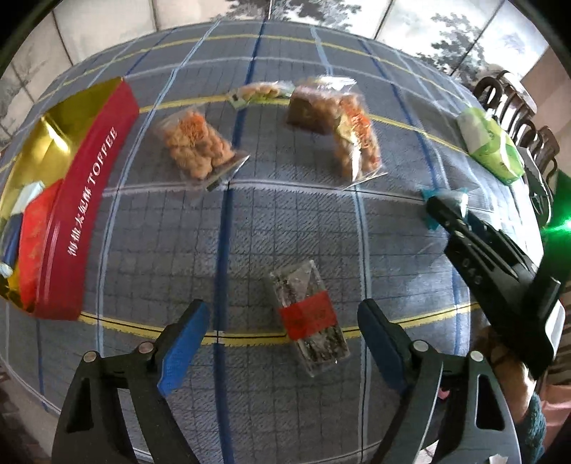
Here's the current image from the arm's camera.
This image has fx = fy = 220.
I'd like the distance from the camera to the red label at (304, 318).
10.6 centimetres or so.
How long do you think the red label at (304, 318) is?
Roughly 2.7 centimetres.
